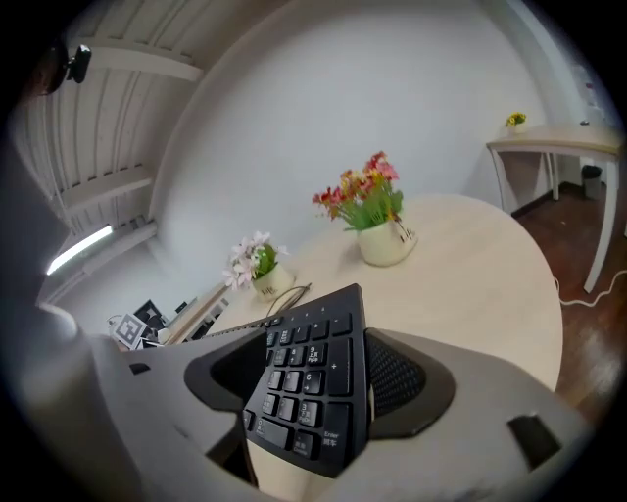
Please estimate how far point (385, 137) lies from point (240, 277). Measure in m. Digits only.
1.24

How far from the camera would you say point (240, 277) is in m? Digits only.
0.35

what depth is point (382, 326) at
Measure in m. Digits only.
0.17

Compare point (385, 137) with point (243, 199): which one is closer to the camera?
point (385, 137)

how far between point (203, 171) and point (243, 199)
Measure in m. Digits only.
0.65

How far back from the lens is point (239, 198) in m? Digits only.
1.37

